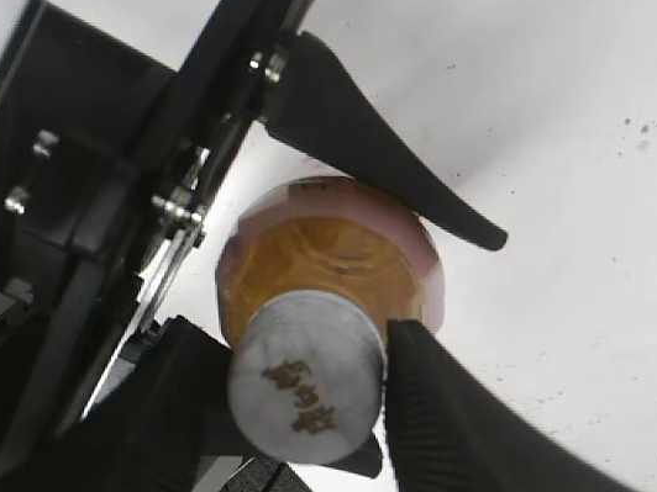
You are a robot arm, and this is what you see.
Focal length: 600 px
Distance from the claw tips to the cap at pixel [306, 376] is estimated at 1 cm.
